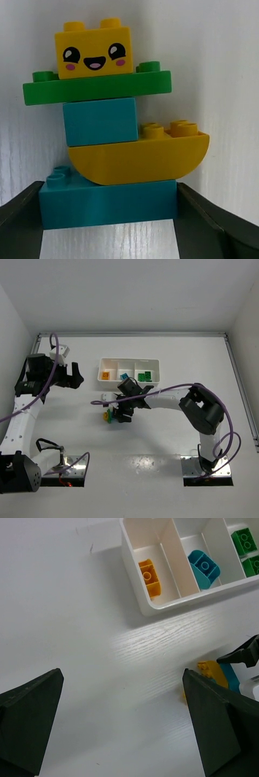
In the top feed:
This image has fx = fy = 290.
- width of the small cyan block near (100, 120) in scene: 0.02 m
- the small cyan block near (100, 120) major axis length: 0.03 m
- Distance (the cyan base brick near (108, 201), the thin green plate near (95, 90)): 0.05 m
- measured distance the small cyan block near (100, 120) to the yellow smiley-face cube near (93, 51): 0.03 m
